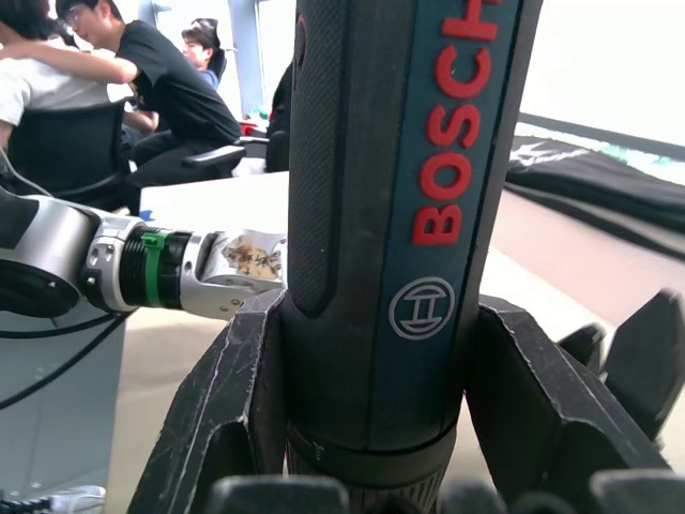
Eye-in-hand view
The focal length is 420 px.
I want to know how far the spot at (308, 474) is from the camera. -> 3.4 in
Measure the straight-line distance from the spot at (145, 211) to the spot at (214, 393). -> 24.3 in
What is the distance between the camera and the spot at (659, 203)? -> 20.8 in
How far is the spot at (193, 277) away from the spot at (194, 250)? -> 0.7 in
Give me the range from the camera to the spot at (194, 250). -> 10.7 in
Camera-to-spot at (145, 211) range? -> 23.9 in
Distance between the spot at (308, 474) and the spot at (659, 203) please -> 23.9 in
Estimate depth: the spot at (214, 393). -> 2.4 in
